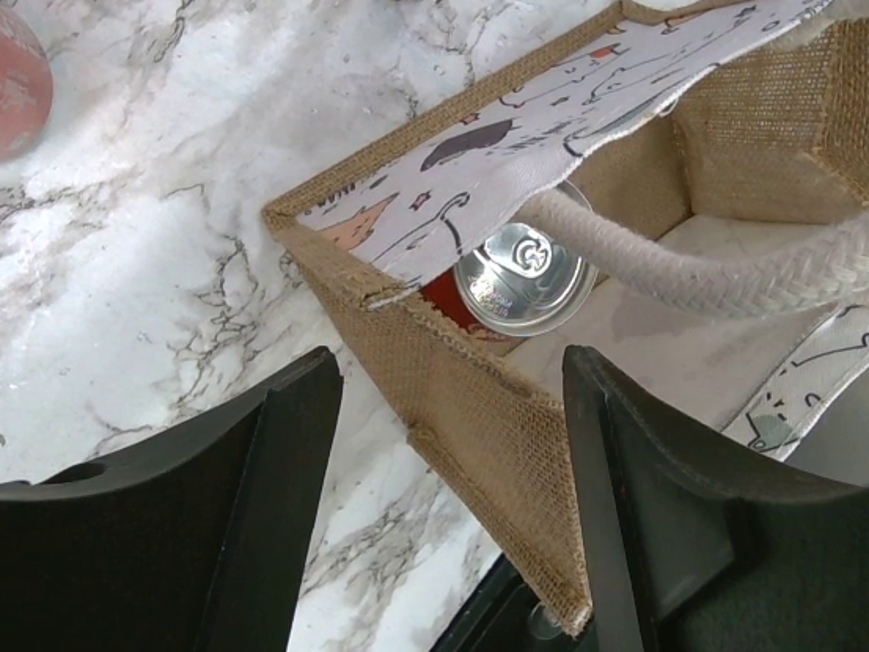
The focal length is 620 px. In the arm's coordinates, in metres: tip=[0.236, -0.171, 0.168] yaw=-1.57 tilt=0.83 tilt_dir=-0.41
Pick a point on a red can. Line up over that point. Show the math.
Red can: pixel (11, 77)
Where the gripper would land: (329, 284)
Gap right in the image ~ -0.101 m
Gap up in the image ~ 0.073 m
Image right, in the arm's axes = (cos(yaw), sin(yaw)) = (cos(-1.57), sin(-1.57)) = (0.001, -1.000)
Image up, in the arm's axes = (-sin(yaw), cos(yaw)) = (1.000, 0.001)
Move = gap right * image right + gap up * image up = -0.101 * (0.001, -1.000) + 0.073 * (1.000, 0.001) = (0.073, 0.101) m
Target = tip + move = (0.236, -0.171) + (0.073, 0.101) = (0.309, -0.070) m
Length of the move = sqrt(0.073**2 + 0.101**2) = 0.125 m
Lined up before the move (within 0.02 m)? 0.125 >= 0.02, so no
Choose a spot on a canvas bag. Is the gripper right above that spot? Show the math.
Canvas bag: pixel (783, 134)
Where the gripper would land: (329, 284)
Gap right in the image ~ 0.157 m
Gap up in the image ~ 0.064 m
Image right, in the arm's axes = (cos(yaw), sin(yaw)) = (cos(-1.57), sin(-1.57)) = (0.001, -1.000)
Image up, in the arm's axes = (-sin(yaw), cos(yaw)) = (1.000, 0.001)
Move = gap right * image right + gap up * image up = 0.157 * (0.001, -1.000) + 0.064 * (1.000, 0.001) = (0.064, -0.157) m
Target = tip + move = (0.236, -0.171) + (0.064, -0.157) = (0.300, -0.328) m
Length of the move = sqrt(0.064**2 + (-0.157)**2) = 0.170 m
Lined up (within 0.02 m)? 0.170 >= 0.02, so no
